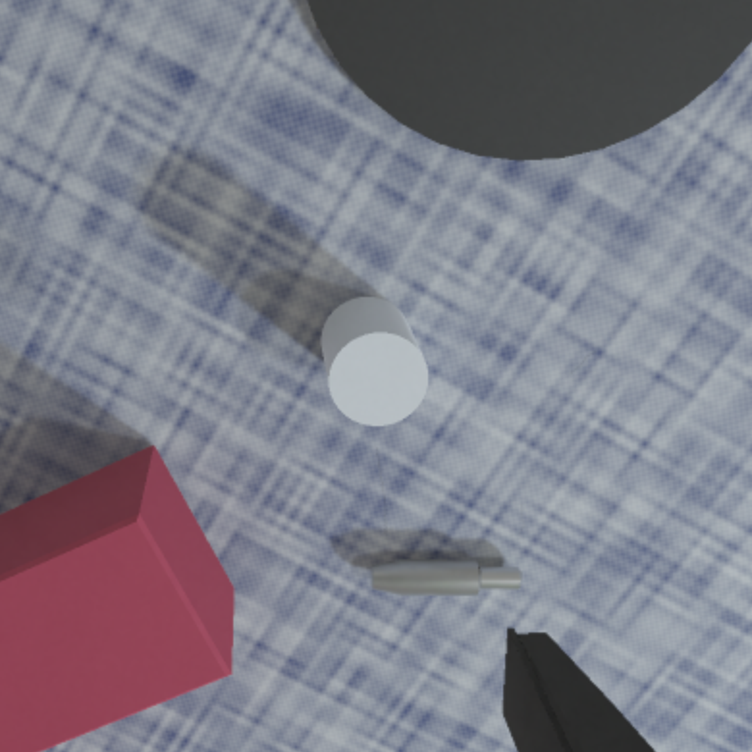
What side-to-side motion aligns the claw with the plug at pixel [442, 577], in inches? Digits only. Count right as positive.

2.5

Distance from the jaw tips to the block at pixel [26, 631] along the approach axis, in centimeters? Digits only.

8.2

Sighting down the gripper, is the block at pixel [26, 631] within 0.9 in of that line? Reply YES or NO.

NO

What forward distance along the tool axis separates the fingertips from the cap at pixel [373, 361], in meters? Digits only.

0.091

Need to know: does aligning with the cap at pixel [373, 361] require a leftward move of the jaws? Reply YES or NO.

NO

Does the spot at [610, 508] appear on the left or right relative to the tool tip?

right

